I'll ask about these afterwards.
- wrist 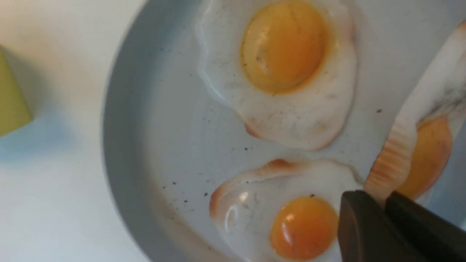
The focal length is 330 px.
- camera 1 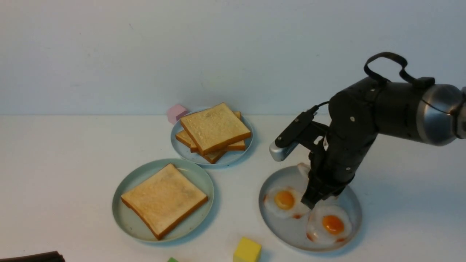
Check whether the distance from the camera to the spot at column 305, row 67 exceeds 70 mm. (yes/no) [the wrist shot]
yes
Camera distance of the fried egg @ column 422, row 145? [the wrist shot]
about 107 mm
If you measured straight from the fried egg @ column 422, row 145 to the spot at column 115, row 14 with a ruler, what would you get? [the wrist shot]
about 133 mm
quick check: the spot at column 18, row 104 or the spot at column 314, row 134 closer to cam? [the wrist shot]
the spot at column 18, row 104
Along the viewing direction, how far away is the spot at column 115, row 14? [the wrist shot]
about 147 mm
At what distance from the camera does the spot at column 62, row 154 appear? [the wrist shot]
about 159 mm
